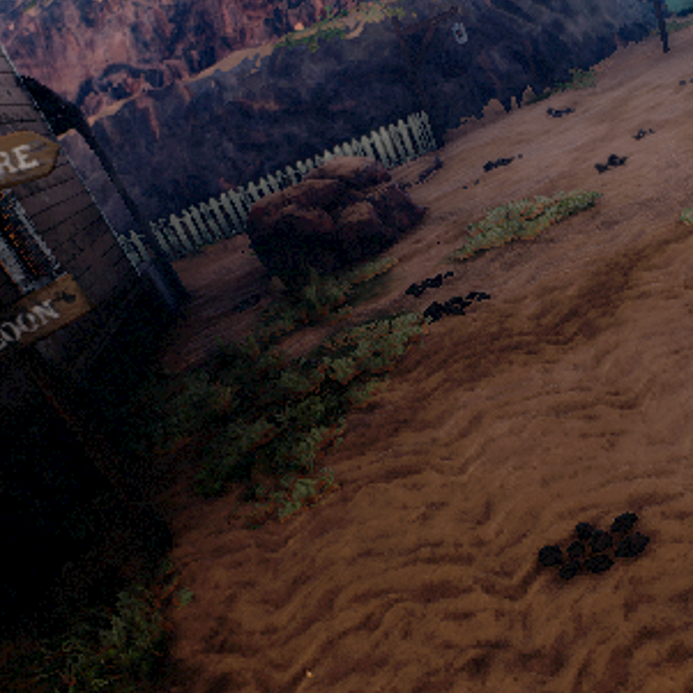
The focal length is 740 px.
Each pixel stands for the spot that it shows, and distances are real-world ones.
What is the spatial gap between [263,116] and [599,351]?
17.7m

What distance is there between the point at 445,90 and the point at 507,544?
19139mm

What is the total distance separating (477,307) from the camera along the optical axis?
825 cm

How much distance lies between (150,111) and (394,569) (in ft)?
69.9

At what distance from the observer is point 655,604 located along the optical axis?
3436 mm

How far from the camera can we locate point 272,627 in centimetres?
458

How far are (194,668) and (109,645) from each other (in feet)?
2.53

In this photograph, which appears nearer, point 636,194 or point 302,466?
point 302,466

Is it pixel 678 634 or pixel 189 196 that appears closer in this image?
pixel 678 634

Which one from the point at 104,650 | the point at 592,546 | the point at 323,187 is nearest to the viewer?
the point at 592,546

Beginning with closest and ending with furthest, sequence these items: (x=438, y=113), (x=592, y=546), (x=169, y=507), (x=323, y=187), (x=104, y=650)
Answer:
(x=592, y=546)
(x=104, y=650)
(x=169, y=507)
(x=323, y=187)
(x=438, y=113)

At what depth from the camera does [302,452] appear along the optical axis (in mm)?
6544

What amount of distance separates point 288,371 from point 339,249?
4664mm

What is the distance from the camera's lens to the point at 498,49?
22.1m

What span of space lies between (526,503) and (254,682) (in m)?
1.99

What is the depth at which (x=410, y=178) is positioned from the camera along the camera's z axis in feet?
57.0

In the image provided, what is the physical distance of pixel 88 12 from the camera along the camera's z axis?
29107mm

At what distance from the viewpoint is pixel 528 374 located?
623cm

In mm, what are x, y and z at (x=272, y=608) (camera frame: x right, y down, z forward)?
(-459, 1705, 4749)

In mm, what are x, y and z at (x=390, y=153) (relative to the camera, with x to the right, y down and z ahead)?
(1283, -4760, 19667)

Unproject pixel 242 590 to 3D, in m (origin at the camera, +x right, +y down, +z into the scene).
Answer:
(-0.68, 1.68, 5.07)

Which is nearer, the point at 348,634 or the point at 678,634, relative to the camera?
the point at 678,634

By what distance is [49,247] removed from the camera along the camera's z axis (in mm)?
10287
